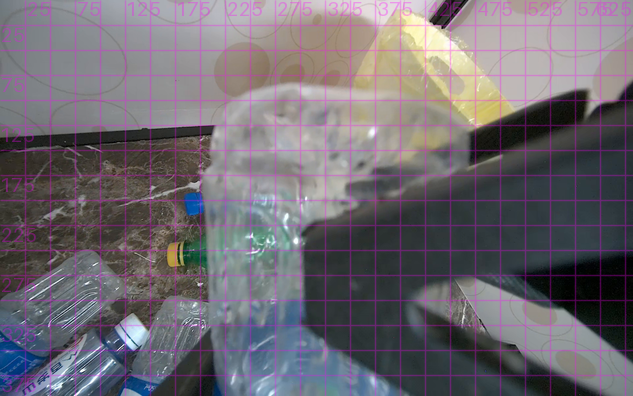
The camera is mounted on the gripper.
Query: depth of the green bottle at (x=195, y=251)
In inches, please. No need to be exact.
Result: 12 inches.
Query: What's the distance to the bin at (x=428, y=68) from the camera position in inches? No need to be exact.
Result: 9 inches.
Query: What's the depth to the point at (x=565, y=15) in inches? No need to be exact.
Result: 16 inches.
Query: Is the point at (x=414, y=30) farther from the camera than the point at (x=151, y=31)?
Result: Yes.
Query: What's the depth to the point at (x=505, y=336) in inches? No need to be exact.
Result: 23 inches.
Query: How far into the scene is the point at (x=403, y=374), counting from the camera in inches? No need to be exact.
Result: 1 inch.
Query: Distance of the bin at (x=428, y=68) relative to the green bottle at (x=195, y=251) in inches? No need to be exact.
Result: 13 inches.
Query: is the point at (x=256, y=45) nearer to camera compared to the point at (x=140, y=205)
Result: No.
